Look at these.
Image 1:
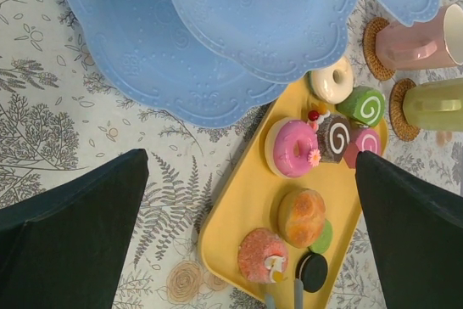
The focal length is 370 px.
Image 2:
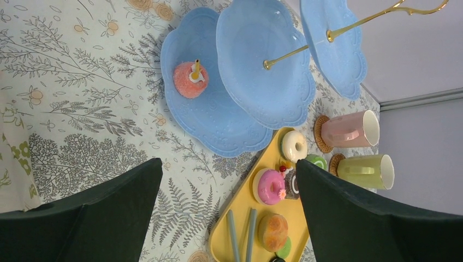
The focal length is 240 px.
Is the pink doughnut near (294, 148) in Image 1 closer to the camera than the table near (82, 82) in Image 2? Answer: no
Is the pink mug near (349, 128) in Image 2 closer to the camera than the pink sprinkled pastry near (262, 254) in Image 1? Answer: no
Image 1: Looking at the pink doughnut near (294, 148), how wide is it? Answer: around 6.2 centimetres
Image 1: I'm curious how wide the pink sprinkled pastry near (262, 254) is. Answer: around 5.5 centimetres
